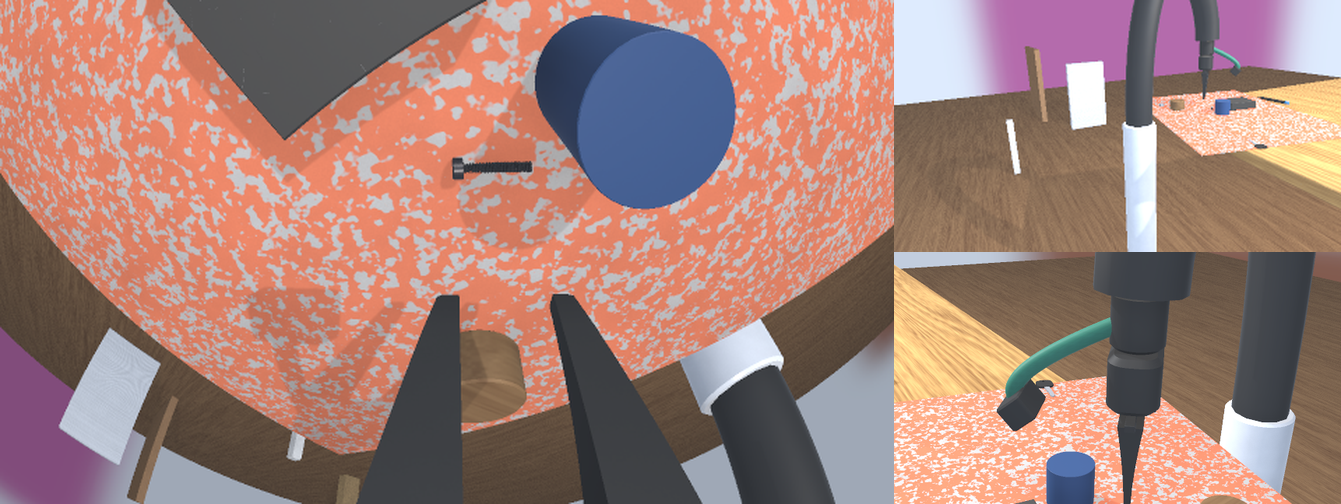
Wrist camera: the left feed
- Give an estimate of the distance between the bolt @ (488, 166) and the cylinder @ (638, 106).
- It's about 58 mm.
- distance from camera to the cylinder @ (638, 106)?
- Roughly 69 mm.
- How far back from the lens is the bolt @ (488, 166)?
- Estimated at 118 mm.
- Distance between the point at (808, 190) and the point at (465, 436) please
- Somewhere around 2008 mm.
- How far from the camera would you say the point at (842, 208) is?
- 129 mm from the camera.
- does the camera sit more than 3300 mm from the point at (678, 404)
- no
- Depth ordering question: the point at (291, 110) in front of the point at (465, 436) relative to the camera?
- yes
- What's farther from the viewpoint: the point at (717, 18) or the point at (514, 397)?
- The point at (514, 397) is the more distant one.
